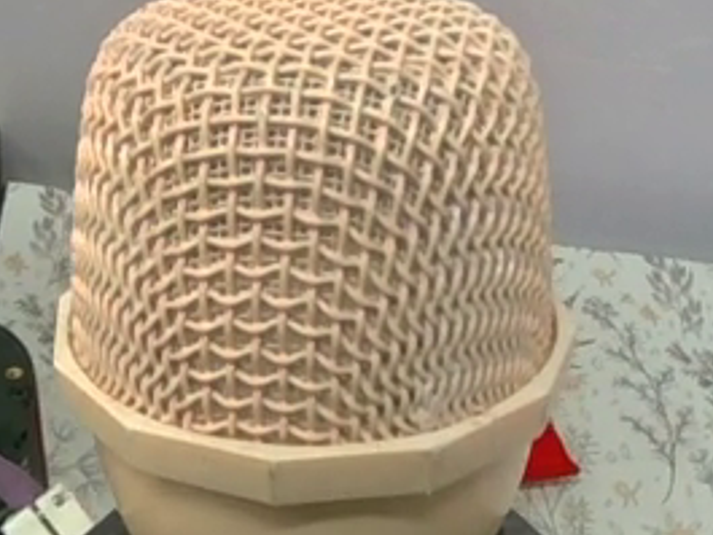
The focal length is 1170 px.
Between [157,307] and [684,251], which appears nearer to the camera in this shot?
[157,307]

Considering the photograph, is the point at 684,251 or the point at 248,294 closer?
the point at 248,294

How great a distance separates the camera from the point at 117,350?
10.2cm

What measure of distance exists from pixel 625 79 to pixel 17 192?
393 mm

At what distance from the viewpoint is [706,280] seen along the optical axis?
812mm

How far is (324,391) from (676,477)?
61.9 centimetres

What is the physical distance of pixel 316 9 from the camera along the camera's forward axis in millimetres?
102

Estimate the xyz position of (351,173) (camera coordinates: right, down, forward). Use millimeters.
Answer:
(-1, -7, 96)

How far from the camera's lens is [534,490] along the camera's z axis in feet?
2.122

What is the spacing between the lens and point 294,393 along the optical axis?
0.324 ft

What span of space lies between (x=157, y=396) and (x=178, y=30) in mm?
31

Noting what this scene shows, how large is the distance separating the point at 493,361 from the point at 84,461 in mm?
522

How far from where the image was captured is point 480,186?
10.1 cm

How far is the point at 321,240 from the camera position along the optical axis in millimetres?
97

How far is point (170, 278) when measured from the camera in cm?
9.9

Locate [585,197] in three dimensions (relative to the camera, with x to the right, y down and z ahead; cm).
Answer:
(16.0, -4.8, 83.3)

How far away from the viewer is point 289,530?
0.103 meters

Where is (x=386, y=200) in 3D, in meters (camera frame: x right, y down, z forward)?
(0.002, -0.005, 0.097)

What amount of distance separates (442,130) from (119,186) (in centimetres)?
2.8
